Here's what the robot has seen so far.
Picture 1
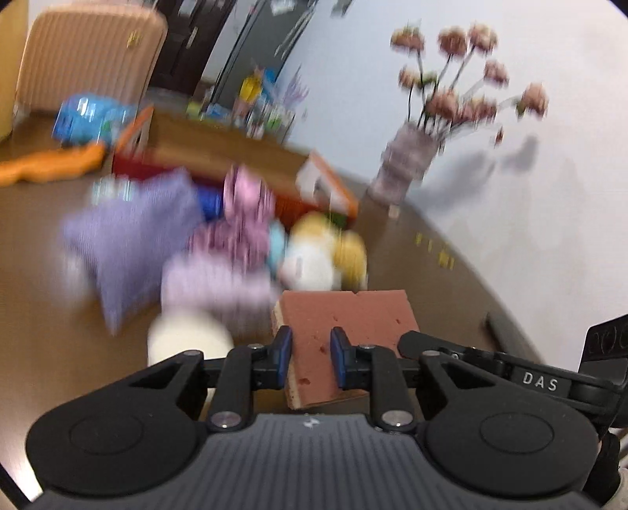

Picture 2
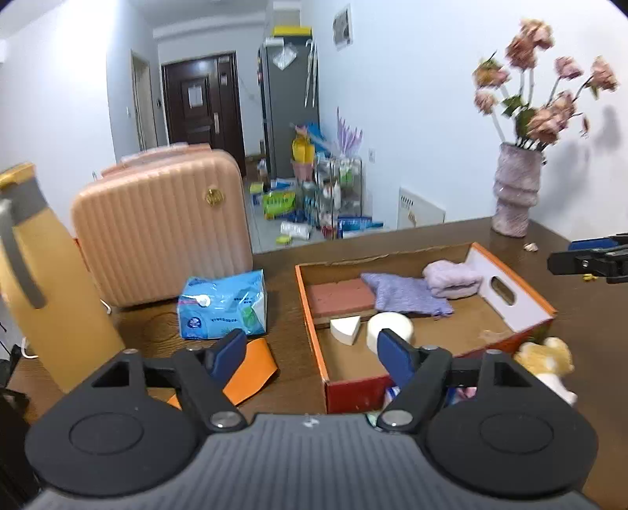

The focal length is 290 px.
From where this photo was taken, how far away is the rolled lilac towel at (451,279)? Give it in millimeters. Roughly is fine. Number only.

437

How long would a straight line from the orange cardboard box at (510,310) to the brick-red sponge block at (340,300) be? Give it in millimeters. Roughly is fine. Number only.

277

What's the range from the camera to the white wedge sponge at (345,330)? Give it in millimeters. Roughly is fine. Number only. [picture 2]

387

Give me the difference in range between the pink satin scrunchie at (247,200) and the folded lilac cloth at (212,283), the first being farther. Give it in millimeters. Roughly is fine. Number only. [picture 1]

59

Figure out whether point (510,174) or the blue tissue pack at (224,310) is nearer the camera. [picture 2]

blue tissue pack at (224,310)

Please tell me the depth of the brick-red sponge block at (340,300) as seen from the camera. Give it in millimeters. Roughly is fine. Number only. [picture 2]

426

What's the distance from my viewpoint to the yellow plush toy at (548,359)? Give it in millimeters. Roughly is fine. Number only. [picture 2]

251

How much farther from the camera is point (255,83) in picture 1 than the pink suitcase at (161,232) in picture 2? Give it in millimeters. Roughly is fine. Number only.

1967

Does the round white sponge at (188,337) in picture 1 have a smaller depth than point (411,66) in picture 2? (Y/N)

Y

